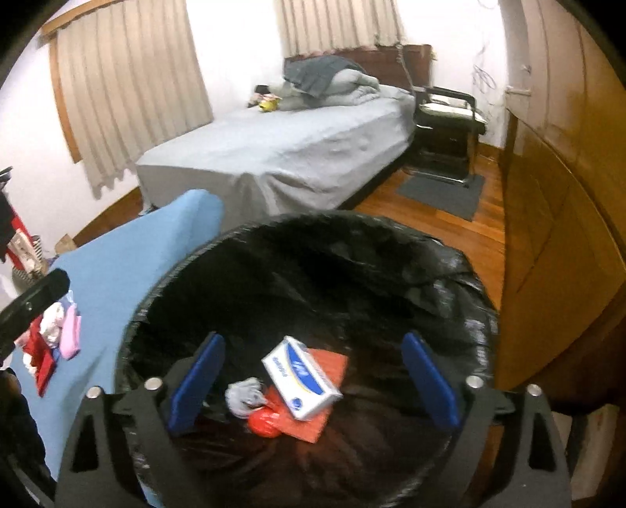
Does the bed located at (282, 156) or the small grey mat located at (446, 192) sit farther from the camera? Answer: small grey mat
From where this photo was taken, how far away is the bin located at (450, 270)? Use m. Answer: 0.19
Check which of the rumpled duvet located at (337, 84) and the spot at (239, 102) is farther from the camera. Answer: spot at (239, 102)
camera to the spot at (508, 241) distance pls
Use m. Answer: 0.88
Please tell me the depth of the spot at (239, 282) as seen from the camera. Use m. Answer: 0.30
Work out whether the spot at (244, 410) or the spot at (249, 455) is the more distant one. Answer: spot at (244, 410)
Compute the depth of the spot at (131, 250) in camera coordinates. Use m. Answer: 0.34
